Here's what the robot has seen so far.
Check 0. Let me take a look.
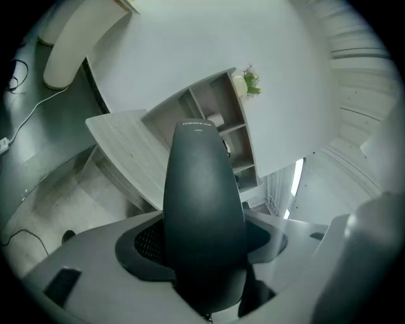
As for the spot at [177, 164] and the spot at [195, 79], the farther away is the spot at [195, 79].
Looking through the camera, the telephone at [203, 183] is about 8.8 cm away.
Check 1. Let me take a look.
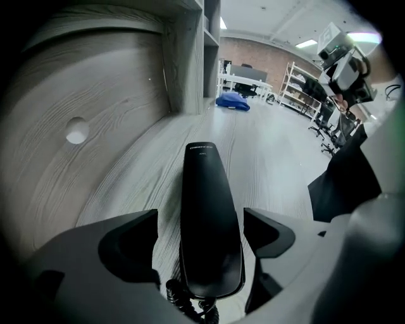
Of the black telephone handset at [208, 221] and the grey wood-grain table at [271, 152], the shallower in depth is the black telephone handset.
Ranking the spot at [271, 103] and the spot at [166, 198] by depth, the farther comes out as the spot at [271, 103].
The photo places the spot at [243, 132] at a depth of 26.6 cm.
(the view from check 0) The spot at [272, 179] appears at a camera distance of 367.2 cm.
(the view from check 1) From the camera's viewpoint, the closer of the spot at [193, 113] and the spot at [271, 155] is the spot at [271, 155].
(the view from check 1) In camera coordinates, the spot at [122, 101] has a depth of 16.3 cm.
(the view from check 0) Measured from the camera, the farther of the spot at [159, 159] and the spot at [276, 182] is the spot at [276, 182].
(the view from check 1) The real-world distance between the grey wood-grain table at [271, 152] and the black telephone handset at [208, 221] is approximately 23.2 cm.
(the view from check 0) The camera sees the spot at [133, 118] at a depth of 43.1 cm.
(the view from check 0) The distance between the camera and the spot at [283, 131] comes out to 68.4 cm.
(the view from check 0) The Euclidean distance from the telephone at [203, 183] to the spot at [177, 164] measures 3.3 cm.
